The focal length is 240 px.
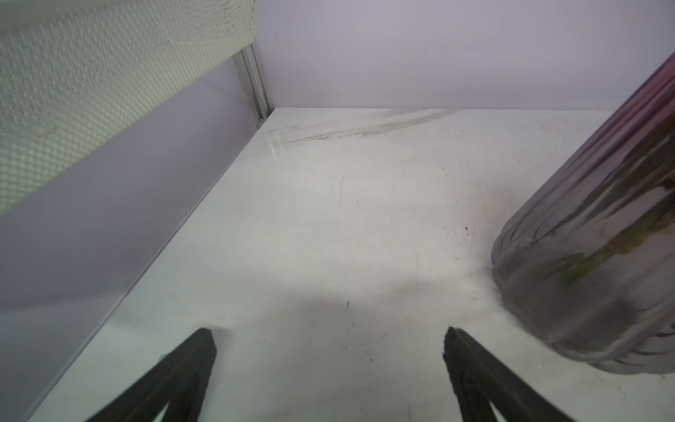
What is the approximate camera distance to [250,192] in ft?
0.978

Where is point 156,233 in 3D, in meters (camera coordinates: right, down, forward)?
(-0.215, 0.029, 0.285)

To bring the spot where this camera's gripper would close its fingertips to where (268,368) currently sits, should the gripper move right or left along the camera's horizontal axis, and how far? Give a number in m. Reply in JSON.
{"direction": "left", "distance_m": 0.046}

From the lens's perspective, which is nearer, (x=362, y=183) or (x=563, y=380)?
(x=563, y=380)

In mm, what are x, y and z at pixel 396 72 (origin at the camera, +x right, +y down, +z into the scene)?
(101, -206, 384)

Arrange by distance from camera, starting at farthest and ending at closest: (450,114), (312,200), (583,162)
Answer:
(450,114)
(312,200)
(583,162)

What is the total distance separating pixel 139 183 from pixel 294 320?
0.232m

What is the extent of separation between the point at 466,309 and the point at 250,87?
0.451m

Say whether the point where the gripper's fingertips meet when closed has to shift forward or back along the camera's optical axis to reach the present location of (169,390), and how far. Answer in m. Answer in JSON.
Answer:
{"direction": "back", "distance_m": 0.025}

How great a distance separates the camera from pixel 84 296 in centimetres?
22.3

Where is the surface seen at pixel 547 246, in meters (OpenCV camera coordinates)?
(0.129, 0.022, 0.143)

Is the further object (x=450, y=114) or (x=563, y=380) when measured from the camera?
(x=450, y=114)

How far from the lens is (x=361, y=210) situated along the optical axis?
250mm

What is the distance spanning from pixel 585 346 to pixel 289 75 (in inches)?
18.74

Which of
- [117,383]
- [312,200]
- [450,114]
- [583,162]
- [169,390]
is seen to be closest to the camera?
[169,390]

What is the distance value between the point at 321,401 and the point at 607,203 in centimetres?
18.6

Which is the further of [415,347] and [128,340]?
[128,340]

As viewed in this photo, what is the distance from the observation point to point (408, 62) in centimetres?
37.1

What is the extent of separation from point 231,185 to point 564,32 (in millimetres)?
475

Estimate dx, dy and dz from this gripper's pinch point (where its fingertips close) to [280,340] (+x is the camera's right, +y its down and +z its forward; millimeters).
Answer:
(-40, 42, 82)

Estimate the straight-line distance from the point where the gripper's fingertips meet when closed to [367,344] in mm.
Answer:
85

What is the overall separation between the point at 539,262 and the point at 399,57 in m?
0.338

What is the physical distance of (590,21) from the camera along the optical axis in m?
0.295

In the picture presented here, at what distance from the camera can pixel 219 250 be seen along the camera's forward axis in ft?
0.793

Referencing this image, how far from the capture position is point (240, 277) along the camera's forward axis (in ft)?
0.709

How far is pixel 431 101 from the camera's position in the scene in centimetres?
39.7

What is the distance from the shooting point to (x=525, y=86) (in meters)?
0.354
